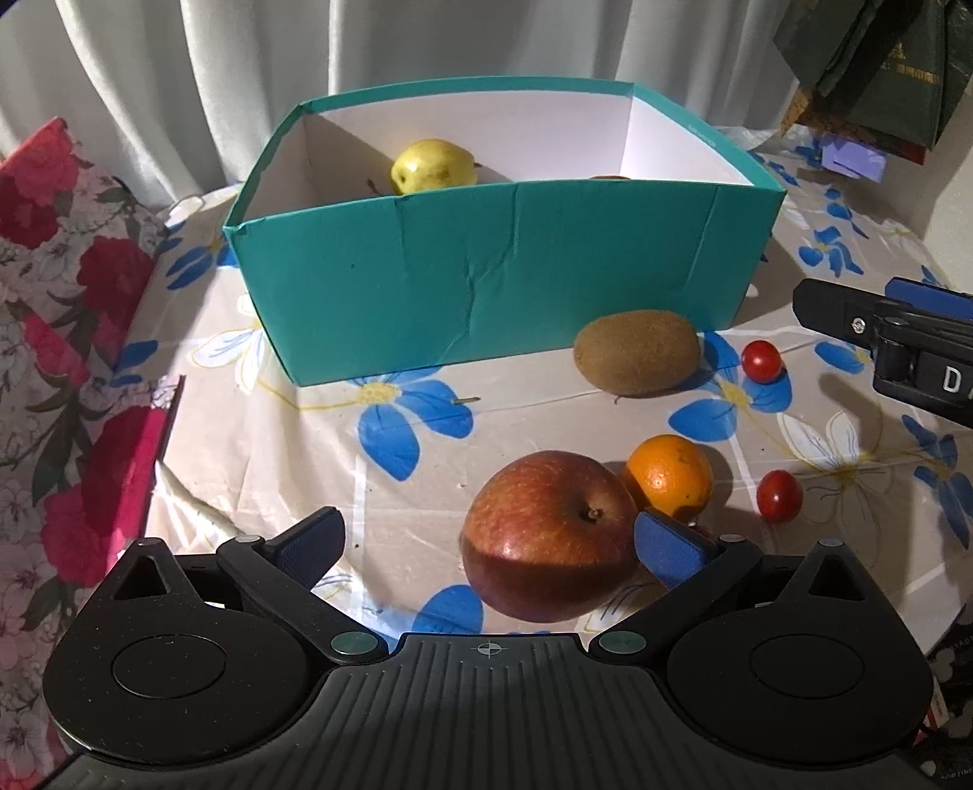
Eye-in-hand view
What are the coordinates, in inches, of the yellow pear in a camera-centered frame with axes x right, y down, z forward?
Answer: (-1.6, -7.0, 12.1)
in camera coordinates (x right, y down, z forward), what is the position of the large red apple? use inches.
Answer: (0.8, 1.7, 5.5)
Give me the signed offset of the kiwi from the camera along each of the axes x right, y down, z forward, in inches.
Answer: (3.0, -1.0, 8.6)
